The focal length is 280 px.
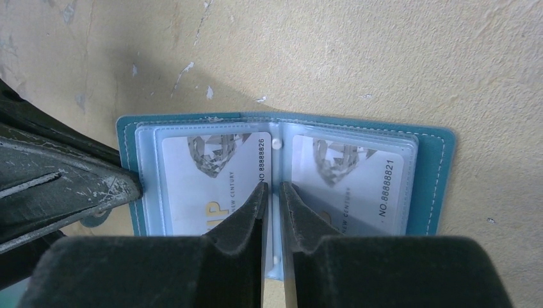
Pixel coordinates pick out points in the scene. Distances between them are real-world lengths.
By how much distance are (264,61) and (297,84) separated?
2.2 centimetres

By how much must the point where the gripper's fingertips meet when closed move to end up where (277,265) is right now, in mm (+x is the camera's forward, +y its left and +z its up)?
(12, -2, -47)

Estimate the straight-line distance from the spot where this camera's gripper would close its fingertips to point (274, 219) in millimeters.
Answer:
18

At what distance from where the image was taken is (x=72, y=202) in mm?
131

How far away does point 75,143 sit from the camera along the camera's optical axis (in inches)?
5.22

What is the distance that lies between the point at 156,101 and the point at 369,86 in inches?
5.61

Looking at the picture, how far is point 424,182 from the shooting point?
0.384ft

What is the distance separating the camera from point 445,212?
0.388 feet

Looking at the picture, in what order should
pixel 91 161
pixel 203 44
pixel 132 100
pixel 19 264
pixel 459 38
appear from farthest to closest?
pixel 19 264
pixel 132 100
pixel 203 44
pixel 91 161
pixel 459 38

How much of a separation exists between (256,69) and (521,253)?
14.2cm

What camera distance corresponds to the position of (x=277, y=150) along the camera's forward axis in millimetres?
143

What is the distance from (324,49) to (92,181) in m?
0.12

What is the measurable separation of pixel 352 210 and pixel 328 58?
2.76 inches

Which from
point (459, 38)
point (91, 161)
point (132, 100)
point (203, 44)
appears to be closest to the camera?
point (459, 38)

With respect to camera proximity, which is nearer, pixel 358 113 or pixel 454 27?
pixel 454 27

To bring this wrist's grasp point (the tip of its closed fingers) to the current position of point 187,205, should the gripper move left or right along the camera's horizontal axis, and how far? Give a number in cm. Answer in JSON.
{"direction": "left", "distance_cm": 4.2}

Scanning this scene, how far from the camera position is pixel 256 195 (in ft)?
0.39

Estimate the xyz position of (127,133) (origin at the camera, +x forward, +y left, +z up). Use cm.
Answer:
(12.7, 6.8, 1.1)

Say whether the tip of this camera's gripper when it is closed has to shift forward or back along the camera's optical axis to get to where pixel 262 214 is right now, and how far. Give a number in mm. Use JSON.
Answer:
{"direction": "back", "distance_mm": 38}

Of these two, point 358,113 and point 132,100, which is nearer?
point 358,113

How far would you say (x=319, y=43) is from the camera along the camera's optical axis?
0.418 feet

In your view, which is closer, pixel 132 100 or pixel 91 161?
pixel 91 161

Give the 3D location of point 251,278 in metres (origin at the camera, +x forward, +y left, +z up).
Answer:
(0.071, 0.007, -0.031)

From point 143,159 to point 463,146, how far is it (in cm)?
13.9

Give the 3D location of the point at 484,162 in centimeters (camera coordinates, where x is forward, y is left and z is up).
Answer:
(10.7, -8.1, -0.1)

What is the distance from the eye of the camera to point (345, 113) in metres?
0.13

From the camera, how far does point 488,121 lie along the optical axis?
0.10 m
